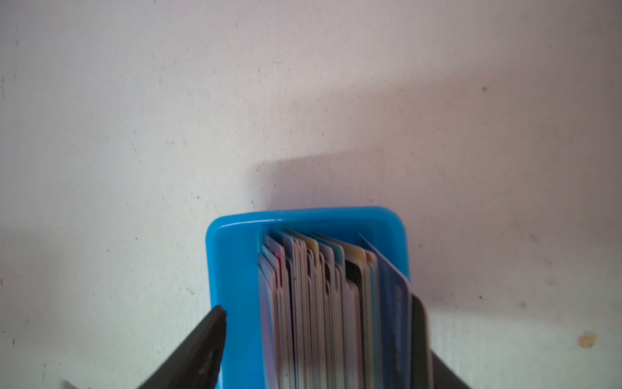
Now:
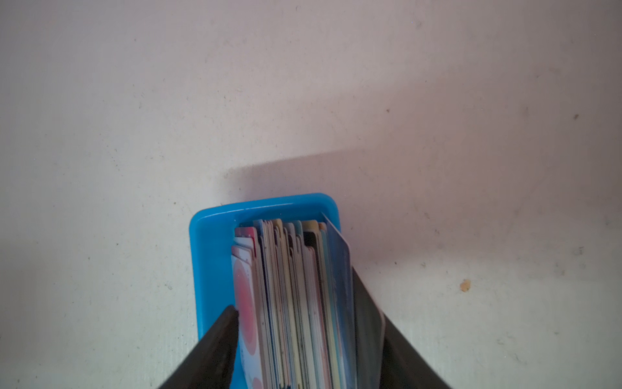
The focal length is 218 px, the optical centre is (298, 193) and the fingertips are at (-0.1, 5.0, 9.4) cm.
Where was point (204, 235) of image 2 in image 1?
[224, 245]
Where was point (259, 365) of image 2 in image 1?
out of view
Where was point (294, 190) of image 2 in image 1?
[344, 191]
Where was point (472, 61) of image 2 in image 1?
out of view
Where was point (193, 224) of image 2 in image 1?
[211, 233]
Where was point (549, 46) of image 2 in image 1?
out of view
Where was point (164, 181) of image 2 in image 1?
[186, 170]
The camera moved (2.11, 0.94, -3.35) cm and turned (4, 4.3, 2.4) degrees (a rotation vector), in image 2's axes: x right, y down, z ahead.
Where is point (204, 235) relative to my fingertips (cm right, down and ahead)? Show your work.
Match in image 1: (224, 245)
Lens distortion: small
With the camera's turn undone = (224, 245) rotated by (-4, -4.3, -2.4) degrees = (206, 267)
Parallax in y = 267 - 235 = 32 px
Pixels from centre = 267 - 193 = 74 px
Depth = (focal length · move down - pixels from centre · move ahead) / parallax = (218 · 0.94 - 74 · (-3.35)) / 32 = (204.92 - (-247.9)) / 32 = 452.82 / 32 = 14.2 cm
Right of the camera = (x - centre x) · depth / focal length = (204 - 298) · 14.2 / 218 = -6.1 cm
Down from the camera = (y - centre y) · depth / focal length = (235 - 193) · 14.2 / 218 = 2.7 cm
Offset = (right, down, depth) - fingertips = (-6.1, 2.7, 14.2) - (-0.1, 5.0, 9.4) = (-6.0, -2.3, 4.8) cm
If I closed now, would that point be between the fingertips? no
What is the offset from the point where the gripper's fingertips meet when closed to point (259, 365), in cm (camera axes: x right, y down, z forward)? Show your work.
Match in image 1: out of view, so can't triangulate
Depth ≈ 11.5 cm
Right of the camera ≈ -2.0 cm
Down from the camera ≈ 8.5 cm
Offset = (right, down, depth) - fingertips = (-2.0, 8.5, 11.5) - (-0.1, 5.0, 9.4) = (-1.9, 3.5, 2.1) cm
If I closed now, would that point be between the fingertips? no
